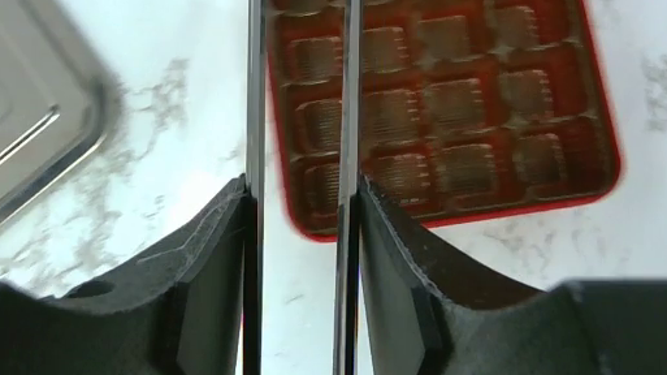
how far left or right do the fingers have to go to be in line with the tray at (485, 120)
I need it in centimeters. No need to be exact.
Something like 12 centimeters to the right.

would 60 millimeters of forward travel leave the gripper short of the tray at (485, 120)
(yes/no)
Yes.

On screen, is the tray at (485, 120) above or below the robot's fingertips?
The tray at (485, 120) appears above the robot's fingertips in the 2D image.

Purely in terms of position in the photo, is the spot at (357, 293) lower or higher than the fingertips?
In the photo, the spot at (357, 293) appears lower than the fingertips.

